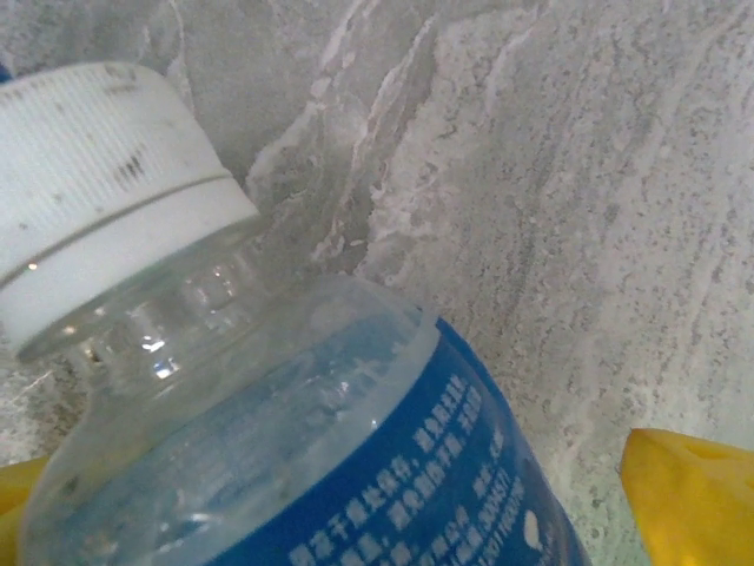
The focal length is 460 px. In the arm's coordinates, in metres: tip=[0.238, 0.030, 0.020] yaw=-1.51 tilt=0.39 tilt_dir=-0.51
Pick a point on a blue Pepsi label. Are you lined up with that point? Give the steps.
Blue Pepsi label: at (378, 504)
Going straight down, the gripper lands at: (380, 439)
Offset right in the picture ~ -0.010 m
Offset up in the picture ~ 0.015 m (measured in the arm's xy plane; from this camera angle, the point appears below the landing spot)
Picture right, in the arm's axes = (cos(yaw), sin(yaw)) = (cos(-1.51), sin(-1.51)) = (0.061, -0.998)
Picture up, in the arm's axes = (-sin(yaw), cos(yaw)) = (0.998, 0.061)
Move = offset right * picture right + offset up * picture up = -0.010 * (0.061, -0.998) + 0.015 * (0.998, 0.061) = (0.014, 0.011) m
Goal = tip + move = (0.238, 0.030) + (0.014, 0.011) = (0.252, 0.041) m
Length of the move = sqrt(0.014**2 + 0.011**2) = 0.018 m
Lined up (within 0.02 m)? 0.018 < 0.02, so yes
